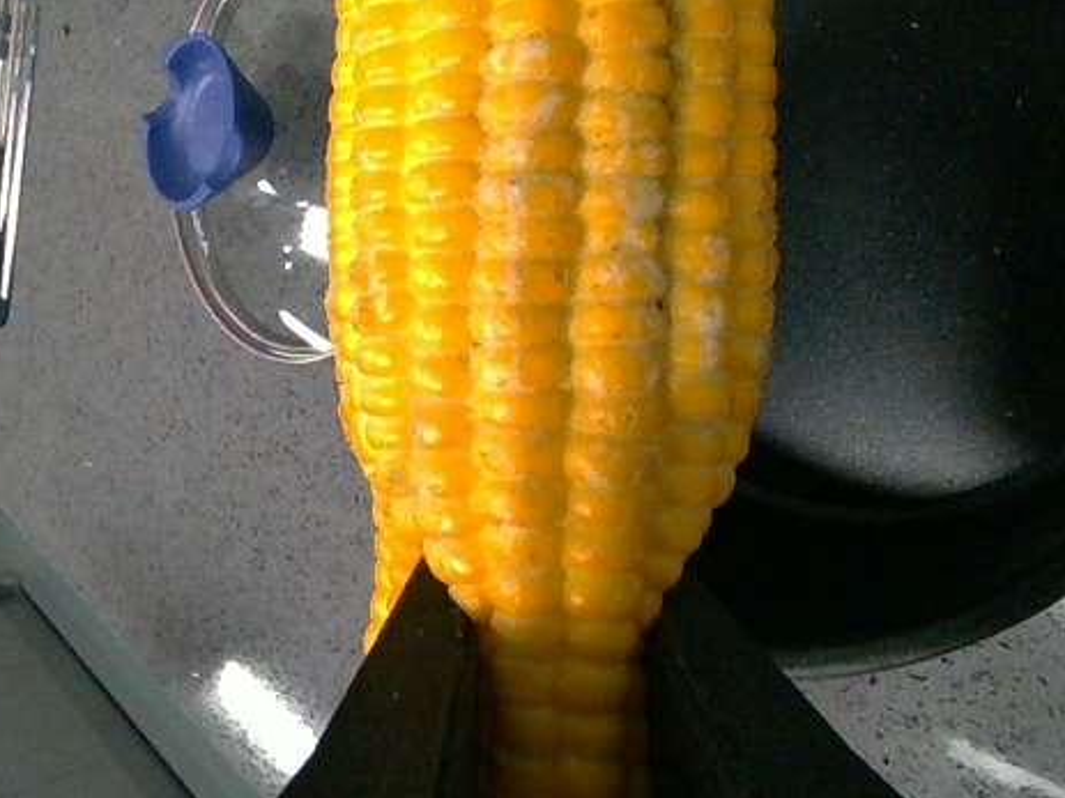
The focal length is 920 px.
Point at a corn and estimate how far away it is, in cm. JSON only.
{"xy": [550, 111], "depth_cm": 7.8}
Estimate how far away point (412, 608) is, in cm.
8.1
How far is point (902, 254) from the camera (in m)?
0.207
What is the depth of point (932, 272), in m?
0.203
